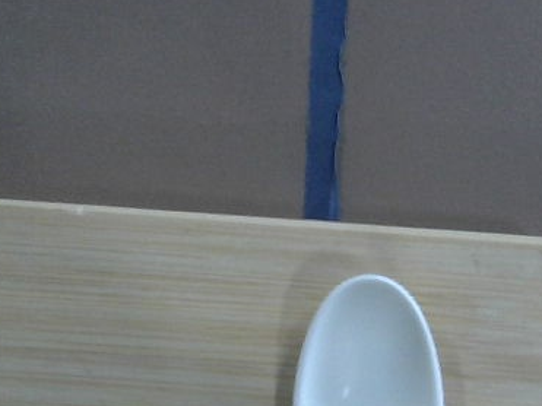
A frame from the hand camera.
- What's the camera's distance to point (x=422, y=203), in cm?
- 17.8 cm.
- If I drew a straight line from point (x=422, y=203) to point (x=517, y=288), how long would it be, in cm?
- 3.4 cm.
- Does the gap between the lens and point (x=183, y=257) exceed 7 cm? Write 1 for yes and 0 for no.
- 1
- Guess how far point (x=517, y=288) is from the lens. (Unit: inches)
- 6.3 in.
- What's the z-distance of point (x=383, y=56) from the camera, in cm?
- 18.5 cm.
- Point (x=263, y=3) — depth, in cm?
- 19.0 cm.
